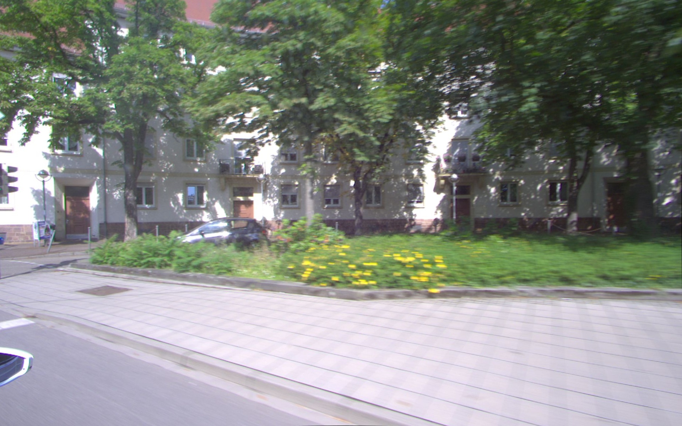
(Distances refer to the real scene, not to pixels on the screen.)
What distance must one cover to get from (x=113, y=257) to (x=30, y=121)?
10.4 meters

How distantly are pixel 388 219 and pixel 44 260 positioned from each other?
745 inches

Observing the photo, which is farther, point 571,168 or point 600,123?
point 571,168

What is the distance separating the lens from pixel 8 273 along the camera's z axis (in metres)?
10.1

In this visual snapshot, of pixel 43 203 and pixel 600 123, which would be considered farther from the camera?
pixel 43 203

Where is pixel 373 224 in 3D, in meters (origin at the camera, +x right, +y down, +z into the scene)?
(2.31, 0.38, 25.19)

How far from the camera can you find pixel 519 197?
2372cm

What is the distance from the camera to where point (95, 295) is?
22.8ft

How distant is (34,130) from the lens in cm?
1562

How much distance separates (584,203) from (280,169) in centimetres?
2017

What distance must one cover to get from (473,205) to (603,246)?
17.6m

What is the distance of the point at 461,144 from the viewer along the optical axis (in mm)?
24720

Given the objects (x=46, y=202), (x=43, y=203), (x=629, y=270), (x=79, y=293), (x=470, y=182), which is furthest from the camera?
(x=470, y=182)

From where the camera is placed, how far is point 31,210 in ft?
63.1

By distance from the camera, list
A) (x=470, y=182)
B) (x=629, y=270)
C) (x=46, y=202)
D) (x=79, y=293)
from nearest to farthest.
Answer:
(x=629, y=270)
(x=79, y=293)
(x=46, y=202)
(x=470, y=182)

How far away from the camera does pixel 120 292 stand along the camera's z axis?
706 cm

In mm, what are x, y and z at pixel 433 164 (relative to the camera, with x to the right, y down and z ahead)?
(6539, -3796, 24889)

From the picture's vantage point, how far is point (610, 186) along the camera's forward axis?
22581mm

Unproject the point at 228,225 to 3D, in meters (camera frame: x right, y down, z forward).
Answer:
(-4.34, 0.23, 13.44)

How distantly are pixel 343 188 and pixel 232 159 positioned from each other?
7.80 metres

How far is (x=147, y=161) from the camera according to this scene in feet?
61.7

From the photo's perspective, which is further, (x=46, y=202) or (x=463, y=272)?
(x=46, y=202)

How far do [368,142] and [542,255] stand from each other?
5791 mm
